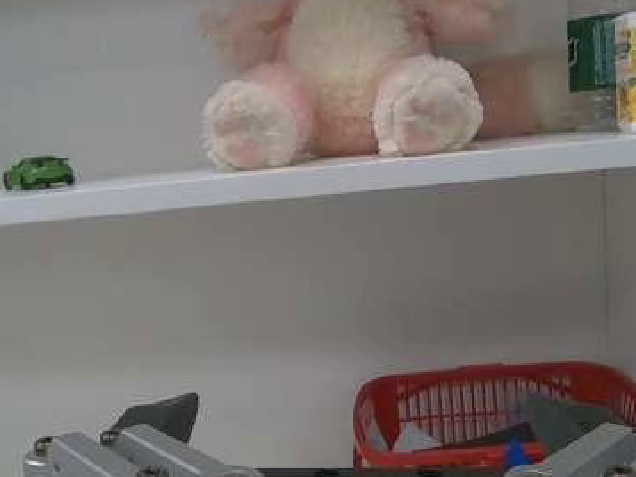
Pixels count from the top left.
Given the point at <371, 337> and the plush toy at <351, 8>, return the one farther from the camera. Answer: The point at <371, 337>
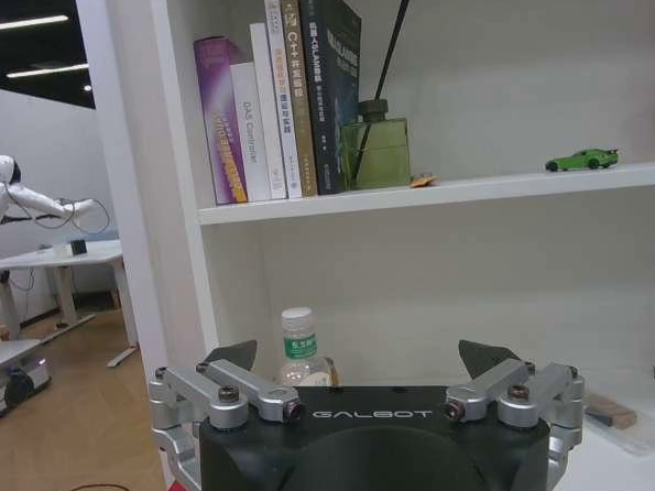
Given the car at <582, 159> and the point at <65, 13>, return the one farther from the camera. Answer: The point at <65, 13>
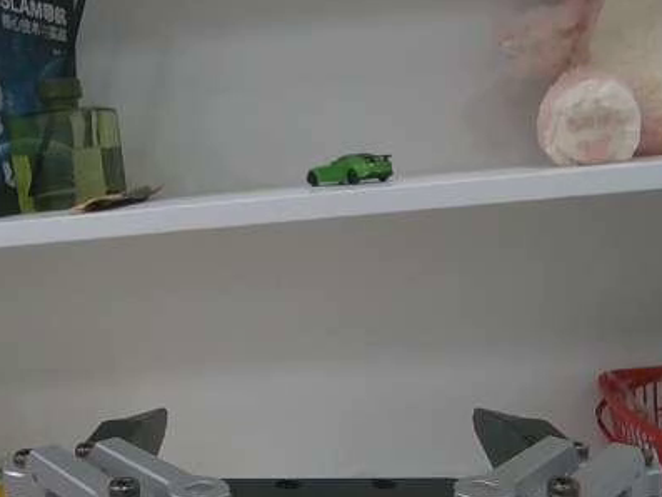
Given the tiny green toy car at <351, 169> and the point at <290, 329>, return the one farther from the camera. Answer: The point at <290, 329>
